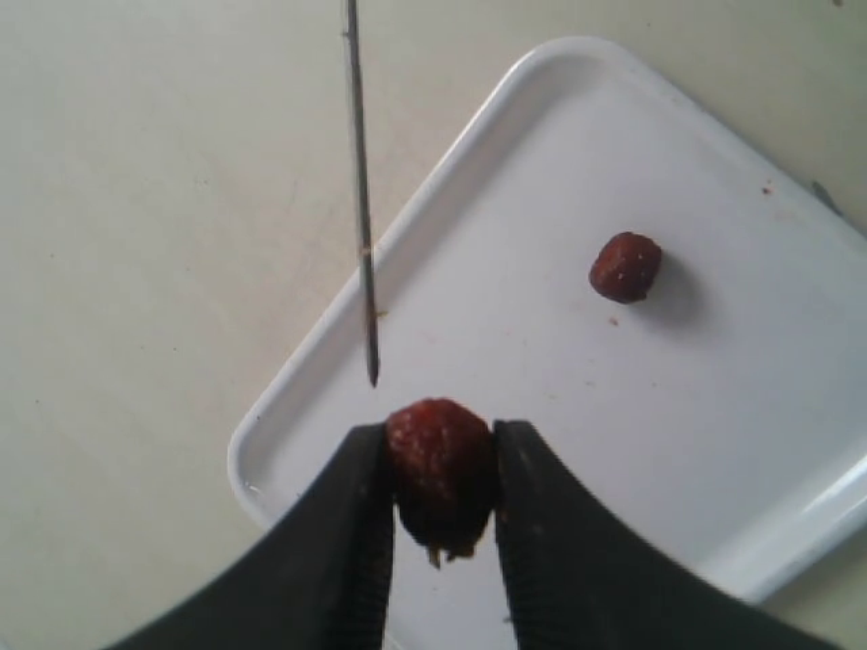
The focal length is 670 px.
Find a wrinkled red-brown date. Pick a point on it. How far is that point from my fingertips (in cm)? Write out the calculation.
Where the fingertips would meet: pixel (440, 472), depth ≈ 12.0 cm
Wrinkled red-brown date: pixel (440, 446), depth ≈ 10.7 cm
Ahead = object depth - fingertip depth = 10.7 - 12.0 = -1.3 cm
Right of the fingertips ≈ 0.0 cm
Down from the fingertips ≈ -0.7 cm
Straight-line distance = √(ahead² + right² + down²) = √((-1.3)² + 0.0² + (-0.7)²) = 1.5 cm
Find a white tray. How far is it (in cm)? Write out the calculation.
Pixel: (706, 405)
Edge pixels: (382, 240), (807, 564)
Size in pixels = √((807 - 382)² + (564 - 240)²) = 534 px
Actual size ≈ 19.4 cm
Depth = focal length · actual size / size in pixels = 670 · 19.4 / 534 = 24.3 cm
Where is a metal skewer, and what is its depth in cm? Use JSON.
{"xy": [366, 229], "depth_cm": 28.6}
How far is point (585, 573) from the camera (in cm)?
7.1
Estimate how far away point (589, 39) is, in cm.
23.6
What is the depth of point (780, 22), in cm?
22.1
